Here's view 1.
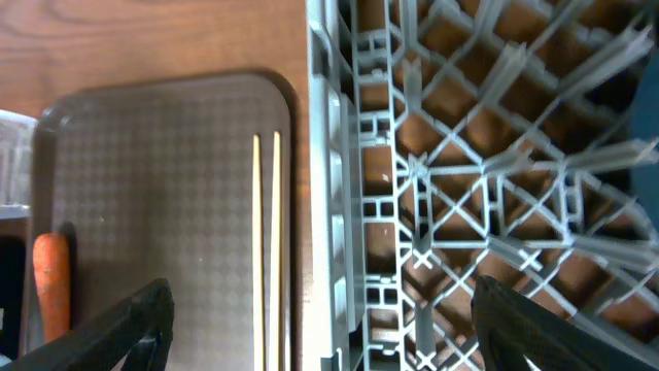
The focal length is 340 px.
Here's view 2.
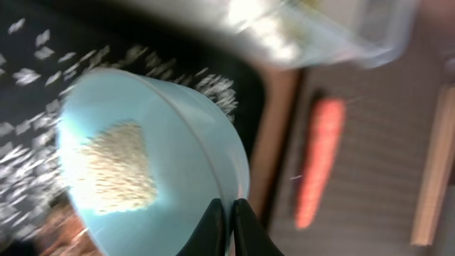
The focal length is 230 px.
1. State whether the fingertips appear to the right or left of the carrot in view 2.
left
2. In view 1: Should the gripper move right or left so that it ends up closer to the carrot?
left
